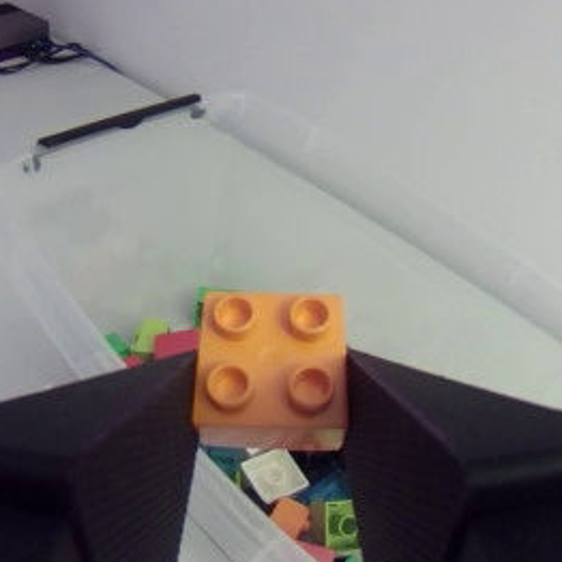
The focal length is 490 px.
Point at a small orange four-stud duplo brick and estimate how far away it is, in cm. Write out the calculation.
Pixel: (273, 370)
Edges: (270, 292), (270, 449)
Apparent span = 449 − 292 = 157 px
True span ≈ 3.3 cm
Depth = focal length × true span ÷ apparent span = 490 × 3.3 ÷ 157 = 10.3 cm
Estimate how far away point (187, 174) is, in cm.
31.0
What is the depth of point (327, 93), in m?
0.53
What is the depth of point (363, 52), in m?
0.47
